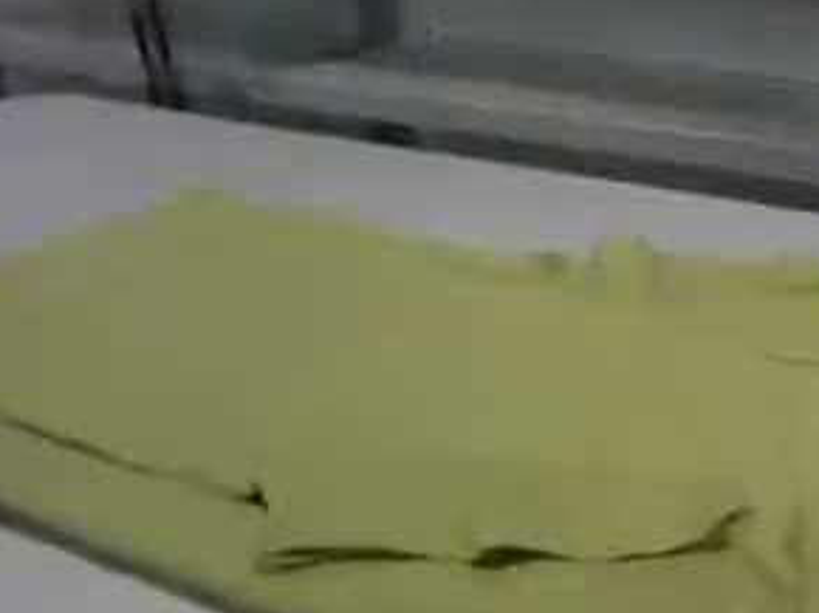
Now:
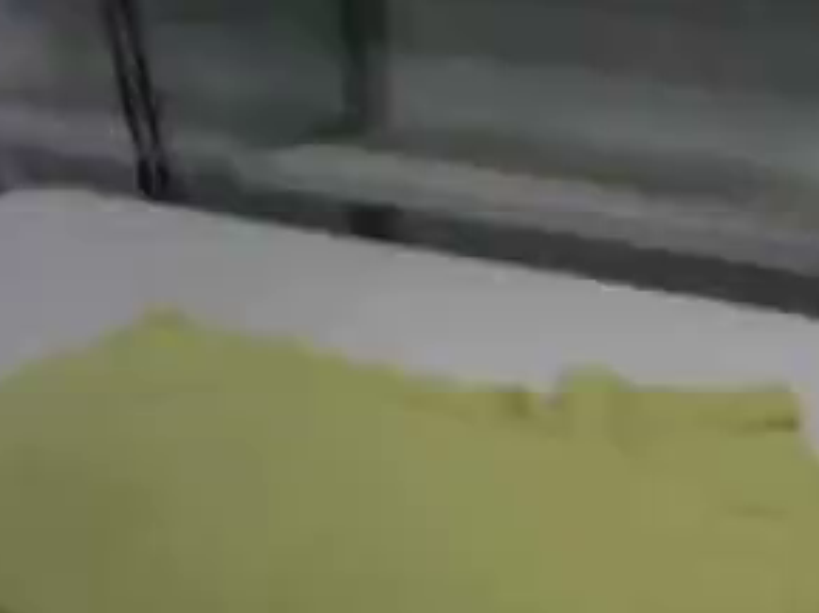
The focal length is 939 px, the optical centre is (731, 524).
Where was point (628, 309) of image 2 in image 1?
[656, 206]
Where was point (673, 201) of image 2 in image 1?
[701, 116]
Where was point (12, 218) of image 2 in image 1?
[17, 123]
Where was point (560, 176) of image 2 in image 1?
[584, 93]
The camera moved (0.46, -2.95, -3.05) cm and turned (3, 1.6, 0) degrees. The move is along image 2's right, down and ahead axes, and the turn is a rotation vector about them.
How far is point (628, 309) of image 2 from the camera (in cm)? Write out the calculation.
In image 1: (656, 206)
Lens distortion: small
Corrected for the turn = (656, 206) rotated by (-3, -1.6, 0) degrees = (631, 259)
Parallax in y = 259 − 309 = -50 px
Pixels from centre = 259 − 524 = -265 px
Depth = (focal length × move down − pixels from centre × move ahead) ÷ parallax = (939 × (-2.95) − (-265) × (-3.05)) ÷ (-50) = (-2770.05 − 808.25) ÷ (-50) = -3578.3 ÷ (-50) = 71.6 cm
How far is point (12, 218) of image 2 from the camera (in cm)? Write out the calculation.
In image 1: (17, 123)
Lens distortion: too large to triangulate
Depth ≈ 80.0 cm
